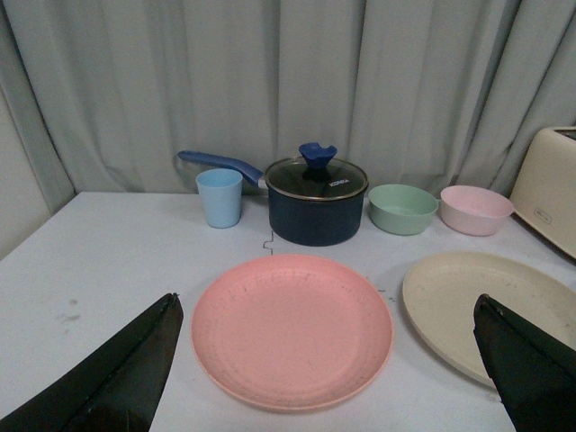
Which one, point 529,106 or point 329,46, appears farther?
point 529,106

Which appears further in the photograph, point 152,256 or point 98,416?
point 152,256

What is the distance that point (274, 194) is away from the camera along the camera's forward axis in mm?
556

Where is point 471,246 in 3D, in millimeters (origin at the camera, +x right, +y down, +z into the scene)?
(302, 41, 589)

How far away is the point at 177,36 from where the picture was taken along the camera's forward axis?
21.75 inches

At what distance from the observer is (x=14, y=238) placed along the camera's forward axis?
580mm

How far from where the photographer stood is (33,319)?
437 millimetres

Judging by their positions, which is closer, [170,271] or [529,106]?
[170,271]

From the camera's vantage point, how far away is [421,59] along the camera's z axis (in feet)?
1.798

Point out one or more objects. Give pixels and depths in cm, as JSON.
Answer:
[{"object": "beige plate", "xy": [454, 301], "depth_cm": 46.0}, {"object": "pink plate", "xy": [292, 327], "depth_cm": 43.0}]

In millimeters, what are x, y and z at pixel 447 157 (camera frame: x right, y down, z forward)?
(290, -115, 649)

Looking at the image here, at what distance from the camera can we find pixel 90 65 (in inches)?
22.61

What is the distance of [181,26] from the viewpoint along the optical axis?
1.784ft

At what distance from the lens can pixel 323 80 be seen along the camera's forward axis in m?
0.582

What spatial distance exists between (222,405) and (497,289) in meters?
0.380

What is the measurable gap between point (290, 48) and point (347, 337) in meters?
0.428

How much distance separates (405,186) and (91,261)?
1.783ft

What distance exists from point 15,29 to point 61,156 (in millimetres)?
210
